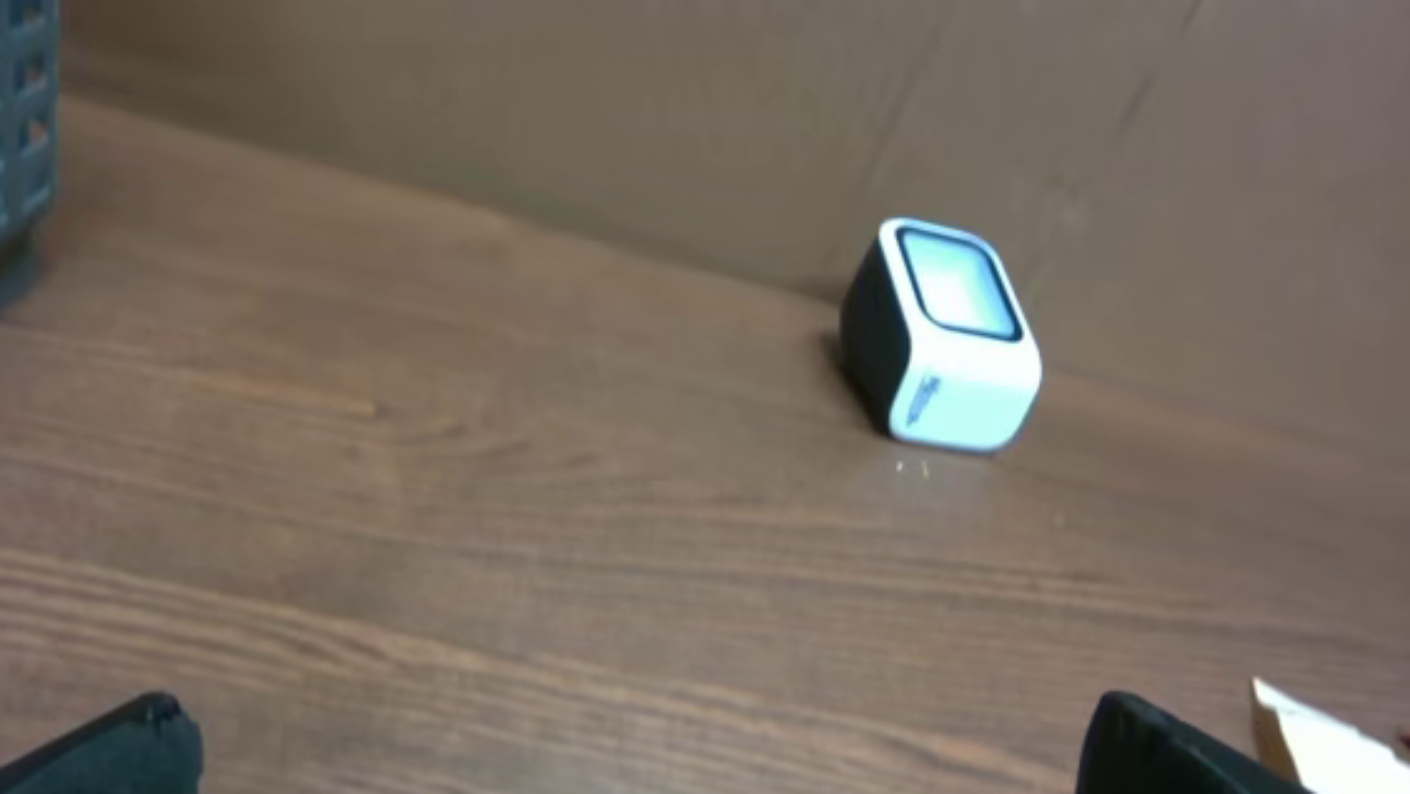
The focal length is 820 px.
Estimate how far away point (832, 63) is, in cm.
52.3
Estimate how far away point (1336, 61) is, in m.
0.502
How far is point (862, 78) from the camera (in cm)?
52.6
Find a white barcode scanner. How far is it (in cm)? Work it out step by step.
Position in the image: (937, 346)
Opposite edges: (843, 317), (1037, 355)
Size in pixels = sqrt((1037 - 843)^2 + (355 - 317)^2) = 198 px
Physical size: about 11.5 cm
Distance = focal length * physical size / size in pixels = 820 * 11.5 / 198 = 47.6 cm
